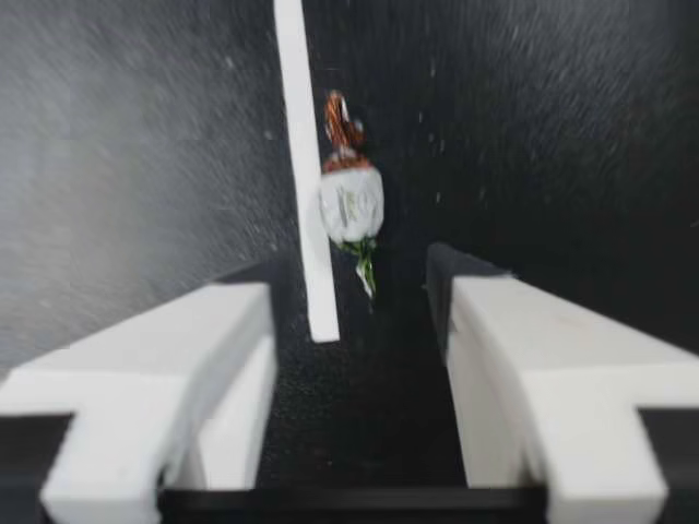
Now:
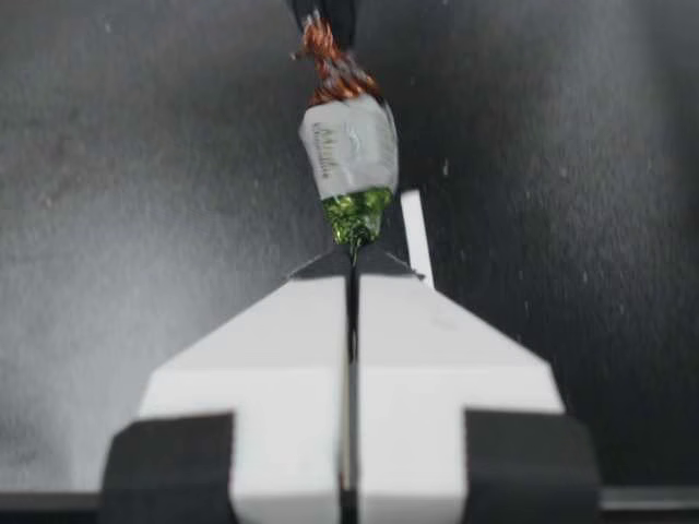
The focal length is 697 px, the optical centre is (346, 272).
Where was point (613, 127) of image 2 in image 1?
out of view
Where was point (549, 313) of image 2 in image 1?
[469, 98]
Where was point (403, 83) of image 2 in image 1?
out of view
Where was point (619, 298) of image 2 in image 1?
[565, 78]
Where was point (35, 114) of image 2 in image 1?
out of view
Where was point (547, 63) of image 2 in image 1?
out of view
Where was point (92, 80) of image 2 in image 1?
out of view
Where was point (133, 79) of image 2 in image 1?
out of view
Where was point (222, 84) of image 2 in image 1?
out of view
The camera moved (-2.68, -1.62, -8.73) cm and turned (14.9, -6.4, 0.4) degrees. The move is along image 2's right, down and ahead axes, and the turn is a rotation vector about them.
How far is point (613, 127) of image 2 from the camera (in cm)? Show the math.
In image 1: out of view, so can't triangulate
Estimated depth ≈ 33.2 cm
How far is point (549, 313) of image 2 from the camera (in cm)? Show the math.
In image 1: (469, 98)
Lens distortion: small
With the camera's turn undone = (469, 98) rotated by (-14.9, 6.4, -0.4) degrees = (546, 280)
Parallax in y = 280 - 313 = -33 px
Pixels from centre = 280 - 272 = 8 px
Depth = (focal length × move down - pixels from centre × move ahead) / parallax = (697 × (-1.62) - 8 × (-8.73)) / (-33) = (-1129.14 - (-69.84)) / (-33) = -1059.3 / (-33) = 32.1 cm
